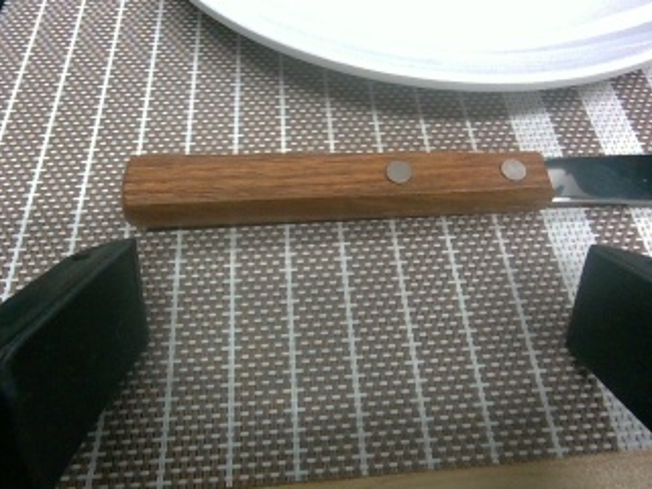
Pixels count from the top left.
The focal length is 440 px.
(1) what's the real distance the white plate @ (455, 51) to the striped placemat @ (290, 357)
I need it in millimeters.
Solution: 97 millimeters
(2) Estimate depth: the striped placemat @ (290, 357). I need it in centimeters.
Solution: 9.3 centimeters
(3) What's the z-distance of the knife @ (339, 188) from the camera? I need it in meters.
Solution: 0.098 meters
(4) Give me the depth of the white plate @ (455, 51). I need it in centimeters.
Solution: 12.7 centimeters
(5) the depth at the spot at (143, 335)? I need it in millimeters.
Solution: 91 millimeters
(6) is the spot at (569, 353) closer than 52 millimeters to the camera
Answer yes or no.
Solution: No
